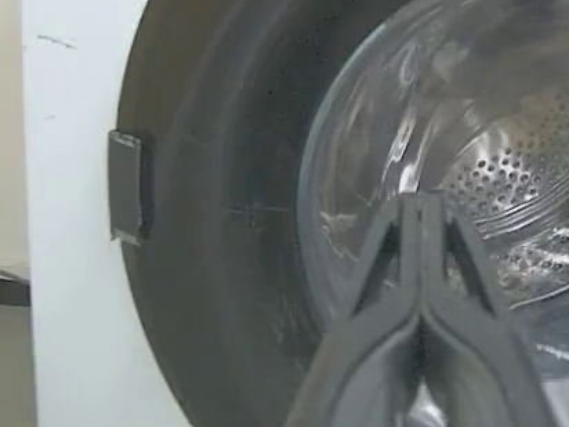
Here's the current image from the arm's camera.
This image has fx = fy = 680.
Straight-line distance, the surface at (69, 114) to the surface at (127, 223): 72 mm.
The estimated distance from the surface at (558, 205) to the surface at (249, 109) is 233 mm.
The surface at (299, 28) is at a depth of 366 mm.
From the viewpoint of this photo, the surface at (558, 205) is 462 mm away.
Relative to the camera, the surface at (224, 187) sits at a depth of 401 mm.
